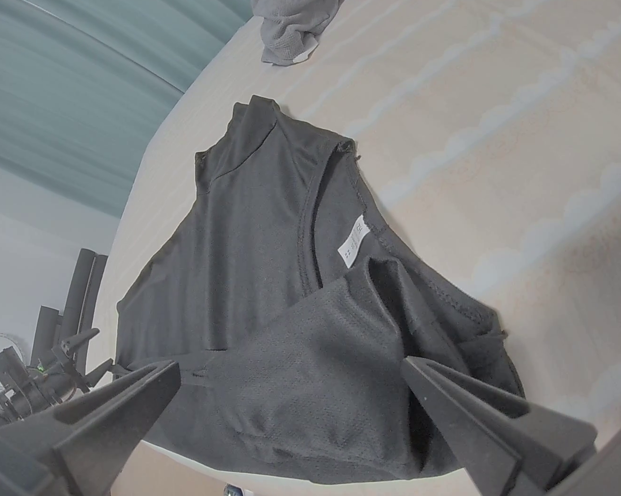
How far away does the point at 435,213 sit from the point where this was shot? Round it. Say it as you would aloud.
Fourteen centimetres.
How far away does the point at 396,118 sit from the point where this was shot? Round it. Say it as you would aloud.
Seventeen centimetres.
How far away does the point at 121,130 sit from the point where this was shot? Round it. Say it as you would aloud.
One hundred forty centimetres.
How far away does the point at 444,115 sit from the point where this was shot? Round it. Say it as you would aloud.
Fifteen centimetres.
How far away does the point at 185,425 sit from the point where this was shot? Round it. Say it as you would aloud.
Twenty centimetres.
